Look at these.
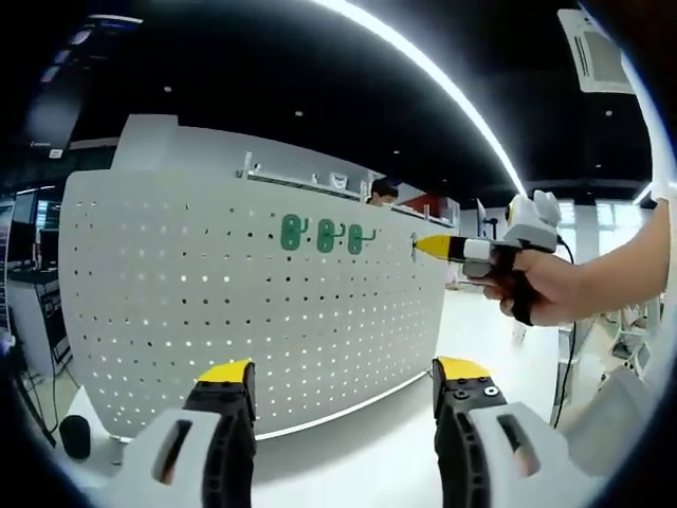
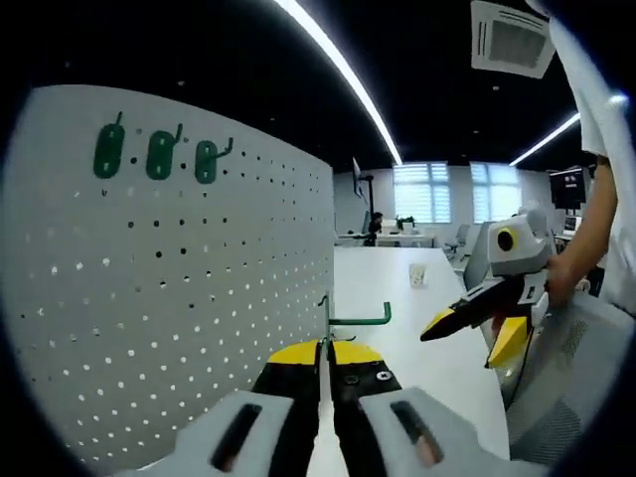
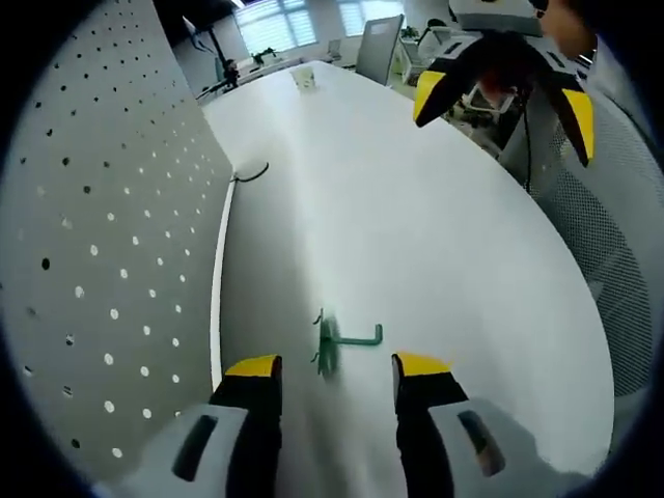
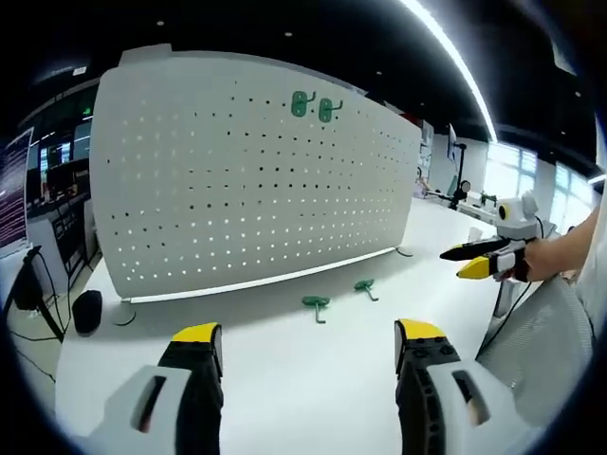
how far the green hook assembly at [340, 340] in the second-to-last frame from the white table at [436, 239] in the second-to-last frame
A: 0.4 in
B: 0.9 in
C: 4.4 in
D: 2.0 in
C
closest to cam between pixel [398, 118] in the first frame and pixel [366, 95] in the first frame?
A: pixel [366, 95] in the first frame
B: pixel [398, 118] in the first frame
A
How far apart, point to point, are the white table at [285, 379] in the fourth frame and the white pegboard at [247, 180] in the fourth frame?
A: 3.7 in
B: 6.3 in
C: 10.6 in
C
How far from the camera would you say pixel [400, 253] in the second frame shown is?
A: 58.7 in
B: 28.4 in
A
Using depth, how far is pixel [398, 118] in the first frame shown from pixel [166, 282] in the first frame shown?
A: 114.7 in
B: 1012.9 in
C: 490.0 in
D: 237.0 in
A
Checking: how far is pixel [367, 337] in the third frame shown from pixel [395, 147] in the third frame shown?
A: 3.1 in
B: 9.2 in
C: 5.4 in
B
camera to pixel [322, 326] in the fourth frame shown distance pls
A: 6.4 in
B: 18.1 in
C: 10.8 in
C
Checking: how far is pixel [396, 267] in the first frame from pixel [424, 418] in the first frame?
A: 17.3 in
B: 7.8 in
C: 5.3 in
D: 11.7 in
D
